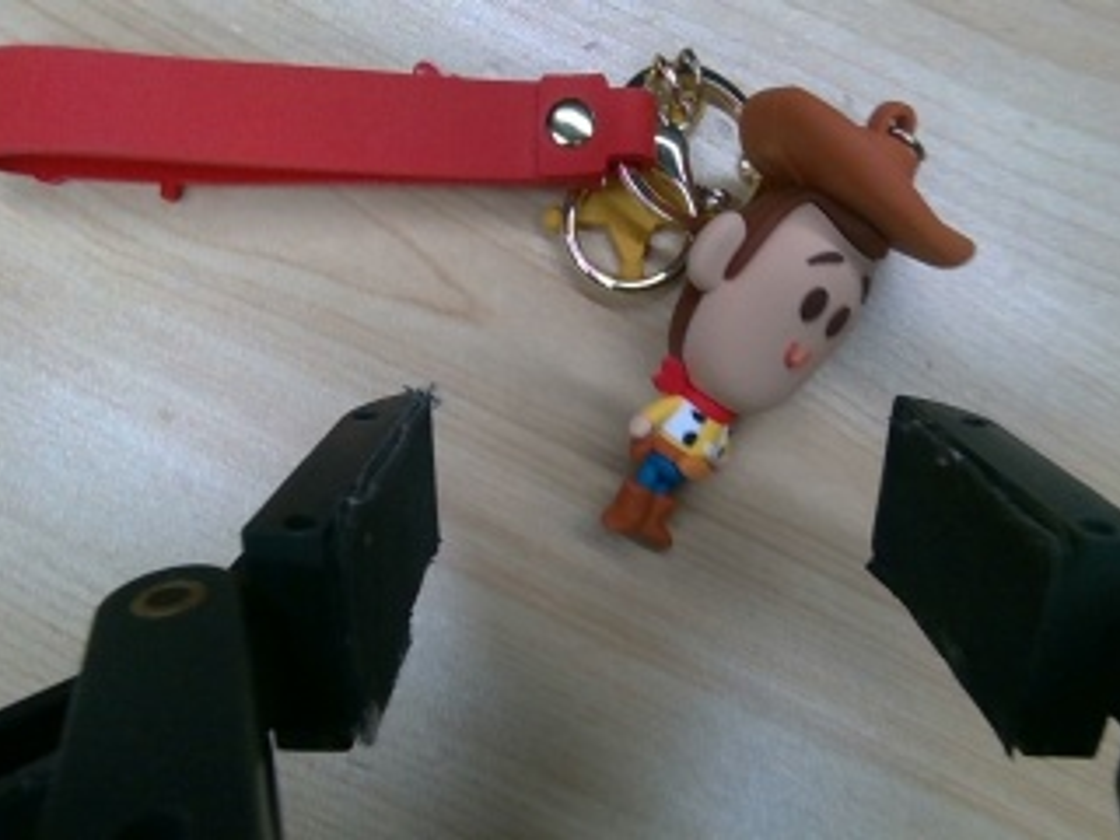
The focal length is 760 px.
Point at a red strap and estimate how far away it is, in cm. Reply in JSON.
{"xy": [103, 113], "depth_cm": 11.3}
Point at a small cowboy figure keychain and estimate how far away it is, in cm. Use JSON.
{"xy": [782, 253], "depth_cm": 10.8}
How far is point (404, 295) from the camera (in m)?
0.131
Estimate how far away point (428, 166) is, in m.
0.120
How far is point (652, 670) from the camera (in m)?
0.135
